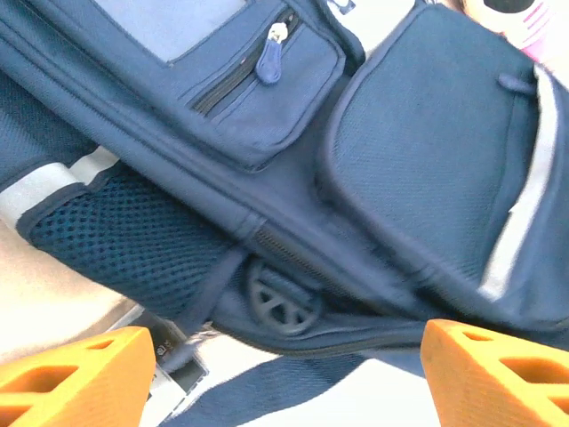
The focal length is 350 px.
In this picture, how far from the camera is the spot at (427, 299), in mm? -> That's 158 mm.
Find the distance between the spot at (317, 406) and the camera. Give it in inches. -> It's roughly 8.7 in from the lens.
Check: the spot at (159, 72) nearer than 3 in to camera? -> nope
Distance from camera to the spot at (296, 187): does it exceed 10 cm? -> yep
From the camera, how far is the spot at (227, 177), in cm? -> Close to 15.0 cm.
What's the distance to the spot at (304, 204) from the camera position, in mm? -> Around 165 mm.
